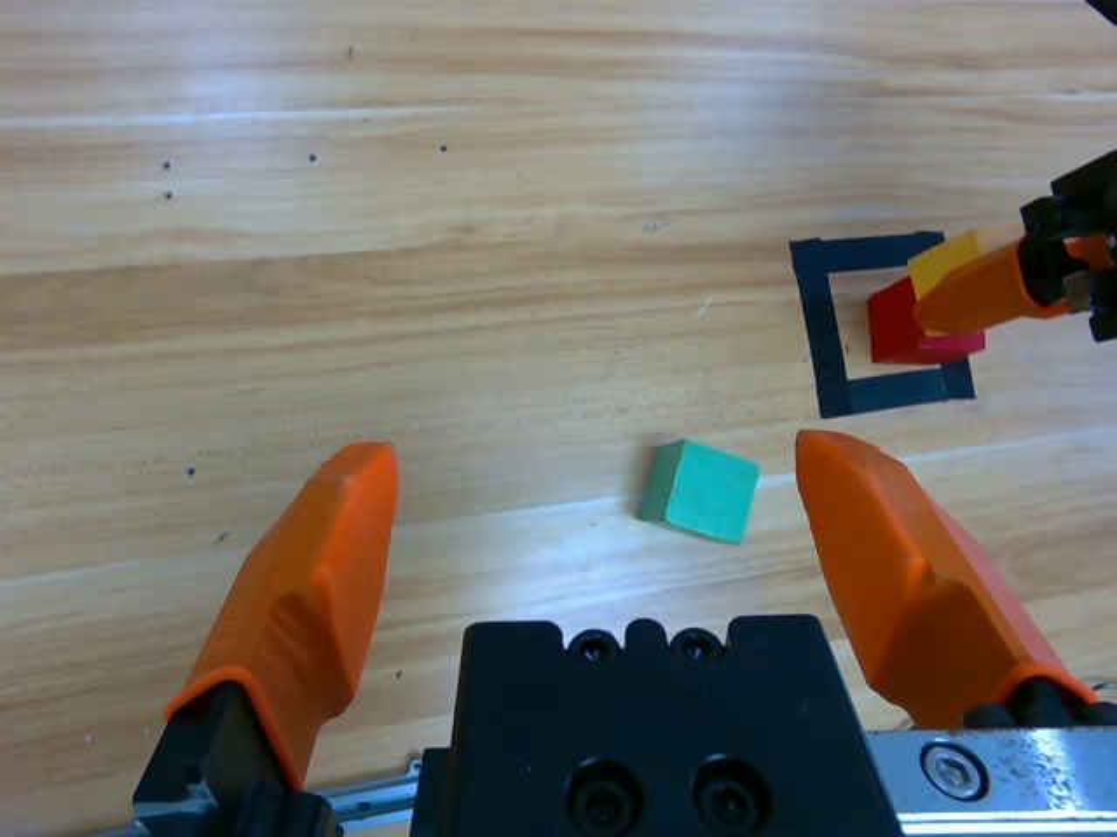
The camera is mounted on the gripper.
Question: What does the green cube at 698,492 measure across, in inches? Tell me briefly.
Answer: The green cube at 698,492: about 1.6 in.

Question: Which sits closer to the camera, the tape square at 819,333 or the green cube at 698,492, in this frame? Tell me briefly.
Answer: I'd say the green cube.

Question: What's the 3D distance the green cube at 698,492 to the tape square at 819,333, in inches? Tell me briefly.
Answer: Somewhere around 5.3 in.

